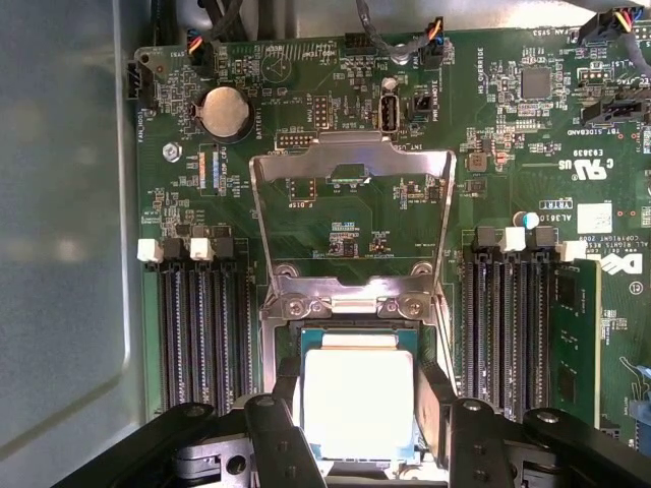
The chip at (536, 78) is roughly one centimetre across.
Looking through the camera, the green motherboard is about sixteen centimetres away.
